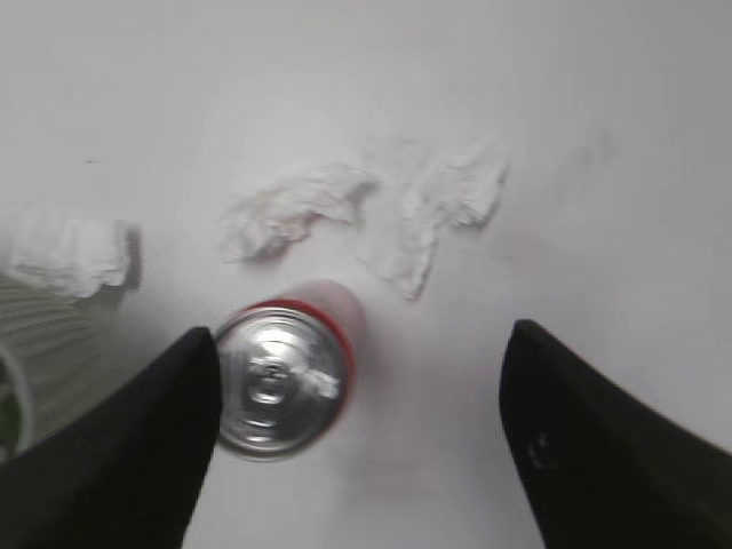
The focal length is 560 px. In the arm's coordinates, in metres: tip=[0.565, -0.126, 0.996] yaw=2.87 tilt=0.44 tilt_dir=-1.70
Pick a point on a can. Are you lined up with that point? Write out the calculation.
Can: at (288, 345)
Spot straight below the gripper: (381, 299)
Offset right in the image ≈ -0.030 m
Offset up in the image ≈ -0.006 m
Image right, in the arm's axes = (cos(yaw), sin(yaw)) = (cos(2.87), sin(2.87)) = (-0.963, 0.268)
Image up, in the arm's axes = (-sin(yaw), cos(yaw)) = (-0.268, -0.963)
Move = offset right * image right + offset up * image up = -0.030 * (-0.963, 0.268) + (-0.006) * (-0.268, -0.963) = (0.030, -0.002) m
Target = tip + move = (0.565, -0.126) + (0.030, -0.002) = (0.595, -0.128) m
Length of the move = sqrt(0.030^2 + (-0.002)^2) = 0.030 m
Lined up (within 0.02 m)? 0.030 >= 0.02, so no
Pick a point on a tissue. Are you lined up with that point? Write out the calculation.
Tissue: at (64, 254)
Spot straight below the gripper: (381, 299)
Offset right in the image ≈ -0.184 m
Offset up in the image ≈ 0.029 m
Image right, in the arm's axes = (cos(yaw), sin(yaw)) = (cos(2.87), sin(2.87)) = (-0.963, 0.268)
Image up, in the arm's axes = (-sin(yaw), cos(yaw)) = (-0.268, -0.963)
Move = offset right * image right + offset up * image up = -0.184 * (-0.963, 0.268) + 0.029 * (-0.268, -0.963) = (0.169, -0.077) m
Target = tip + move = (0.565, -0.126) + (0.169, -0.077) = (0.734, -0.203) m
Length of the move = sqrt(0.169^2 + (-0.077)^2) = 0.186 m
Lined up (within 0.02 m)? 0.186 >= 0.02, so no
